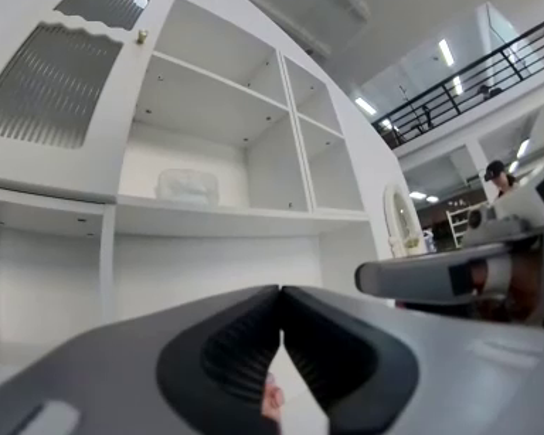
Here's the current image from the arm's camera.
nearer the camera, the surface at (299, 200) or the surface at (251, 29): the surface at (299, 200)
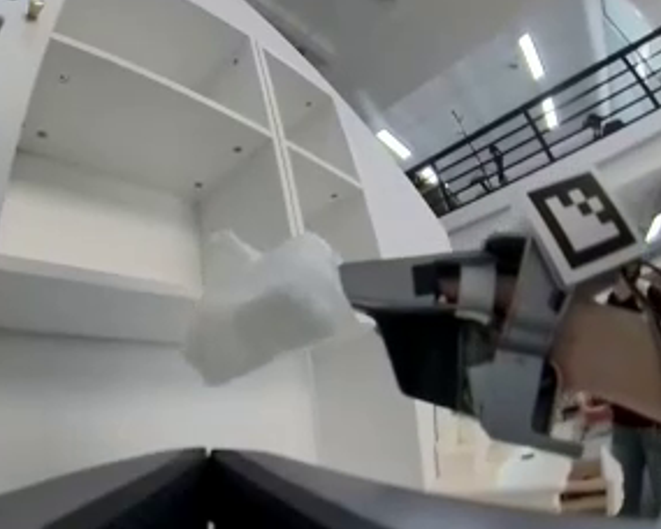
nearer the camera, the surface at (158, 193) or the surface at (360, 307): the surface at (360, 307)
